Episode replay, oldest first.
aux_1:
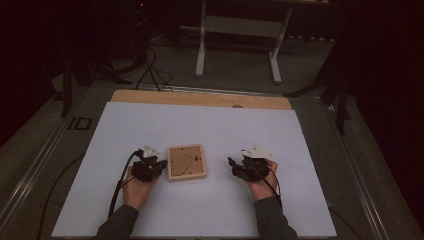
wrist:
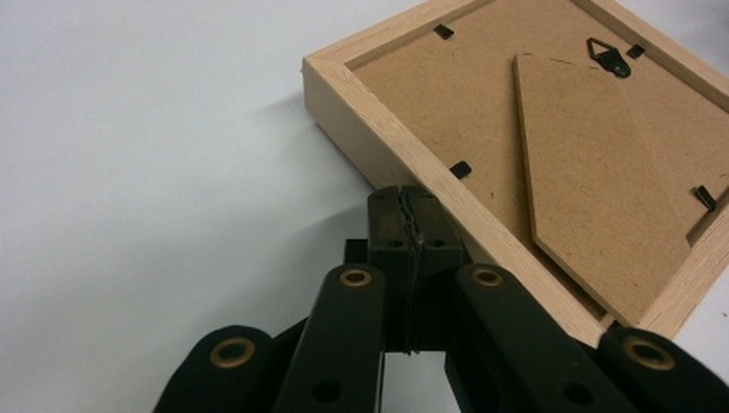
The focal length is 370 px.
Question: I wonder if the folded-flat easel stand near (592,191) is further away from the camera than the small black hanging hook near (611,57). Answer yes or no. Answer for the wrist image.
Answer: no

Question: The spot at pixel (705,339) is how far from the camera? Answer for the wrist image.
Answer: about 11.7 cm

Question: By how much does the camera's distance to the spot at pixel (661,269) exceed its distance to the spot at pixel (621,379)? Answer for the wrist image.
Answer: about 3.5 cm

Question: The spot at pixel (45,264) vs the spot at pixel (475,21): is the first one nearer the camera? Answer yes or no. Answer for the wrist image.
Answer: yes

